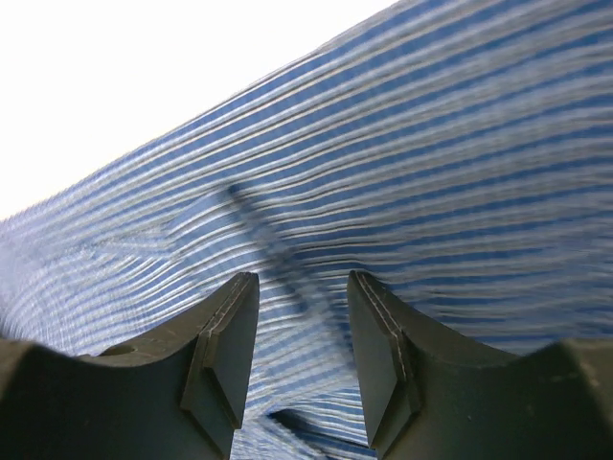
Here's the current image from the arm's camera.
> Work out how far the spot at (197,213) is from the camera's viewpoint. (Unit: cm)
17.0 cm
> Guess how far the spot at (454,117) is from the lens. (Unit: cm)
10.7 cm
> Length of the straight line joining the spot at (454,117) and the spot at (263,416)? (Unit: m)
0.187 m
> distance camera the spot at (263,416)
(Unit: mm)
214 mm
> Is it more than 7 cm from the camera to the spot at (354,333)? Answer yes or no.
yes
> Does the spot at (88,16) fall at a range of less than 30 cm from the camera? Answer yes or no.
yes
